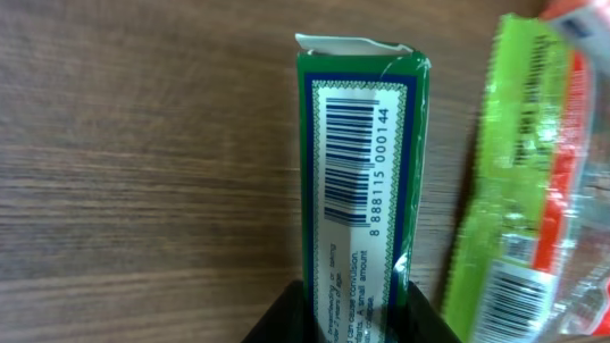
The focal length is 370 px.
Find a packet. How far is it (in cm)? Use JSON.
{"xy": [362, 74], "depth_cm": 6.3}
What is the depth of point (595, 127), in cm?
14.1
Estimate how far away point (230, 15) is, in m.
0.10
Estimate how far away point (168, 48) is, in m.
0.10
